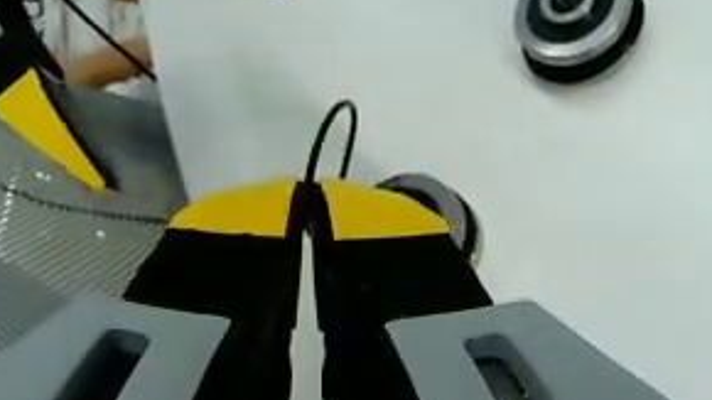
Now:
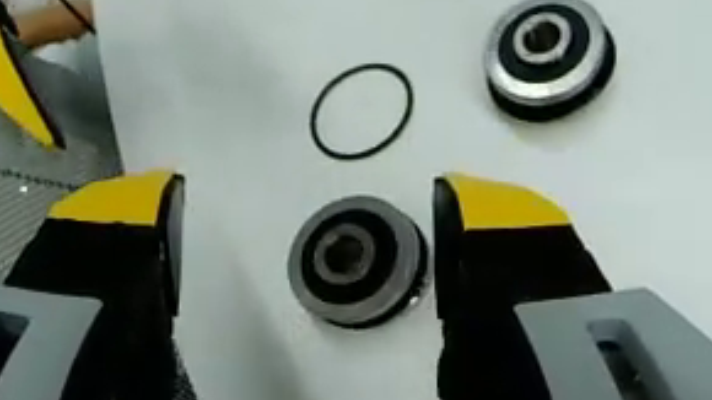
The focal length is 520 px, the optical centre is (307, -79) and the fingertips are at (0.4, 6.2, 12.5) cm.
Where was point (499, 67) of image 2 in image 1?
[530, 33]
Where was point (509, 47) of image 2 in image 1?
[537, 12]
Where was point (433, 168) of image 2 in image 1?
[474, 141]
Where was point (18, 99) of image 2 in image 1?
[64, 144]
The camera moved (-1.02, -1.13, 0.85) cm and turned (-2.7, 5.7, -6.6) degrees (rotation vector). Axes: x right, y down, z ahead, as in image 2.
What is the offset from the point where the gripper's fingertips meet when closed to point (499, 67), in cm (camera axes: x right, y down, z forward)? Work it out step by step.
Same point in image 1: (530, 33)
Lens distortion: noticeable, but triangulation still works here
Without the rotation = (530, 33) rotated by (2.7, -5.7, 6.6) degrees = (457, 25)
Disparity in x = 457 - 499 = -42 px
Pixels from centre = 457 - 307 = 150 px
Depth = (focal length * move right - pixels from centre * move ahead) / disparity = (520 * (-1.02) - 150 * 0.85) / (-42) = (-530.4 - 127.5) / (-42) = -657.9 / (-42) = 15.7 cm
Right of the camera: about 6.3 cm
Down from the camera: about 4.8 cm
From the fingertips = (right, down, depth) - fingertips = (6.3, 4.8, 15.7) - (0.4, 6.2, 12.5) = (5.9, -1.4, 3.2) cm
Is that point where the fingertips would close? no
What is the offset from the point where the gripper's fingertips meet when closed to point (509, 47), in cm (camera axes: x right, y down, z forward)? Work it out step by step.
Same point in image 1: (537, 12)
Lens distortion: noticeable, but triangulation still works here
Without the rotation = (537, 12) rotated by (2.7, -5.7, 6.6) degrees = (466, 6)
Disparity in x = 466 - 509 = -43 px
Pixels from centre = 466 - 307 = 159 px
Depth = (focal length * move right - pixels from centre * move ahead) / disparity = (520 * (-1.02) - 159 * 0.85) / (-43) = (-530.4 - 135.15) / (-43) = -665.55 / (-43) = 15.5 cm
Right of the camera: about 6.5 cm
Down from the camera: about 4.1 cm
From the fingertips = (right, down, depth) - fingertips = (6.5, 4.1, 15.5) - (0.4, 6.2, 12.5) = (6.1, -2.1, 3.0) cm
Is that point where the fingertips would close? no
